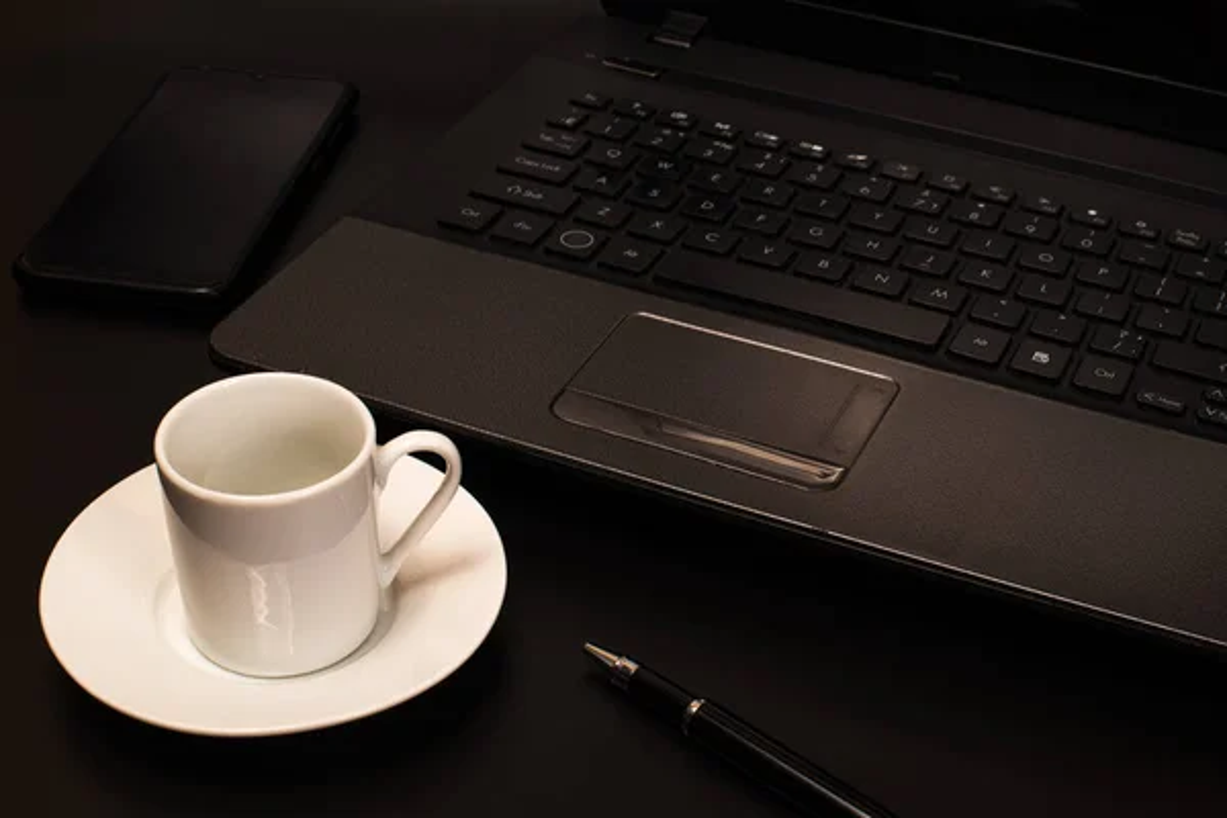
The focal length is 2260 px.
Question: Could a parallel gripper set to 0.03 metres close around the black smartphone? (yes/no)
Answer: no

Question: What's the 3D distance the white saucer at 199,696 to the black smartphone at 191,187, in m?
Answer: about 0.240 metres

Question: Can you estimate how far the spacebar key at 804,297 is from the white coffee cup at 285,520, in m?
Answer: about 0.206 metres

Question: closer one? the black smartphone / the white saucer
Answer: the white saucer

Question: How long is the spacebar key at 804,297, as best you can tell, in m?
Answer: about 0.089 metres

Question: how long the white saucer in real life
[m]
Answer: about 0.119 metres

Question: Compare the spacebar key at 804,297 with the white coffee cup: which one is closer to the camera?
Answer: the white coffee cup

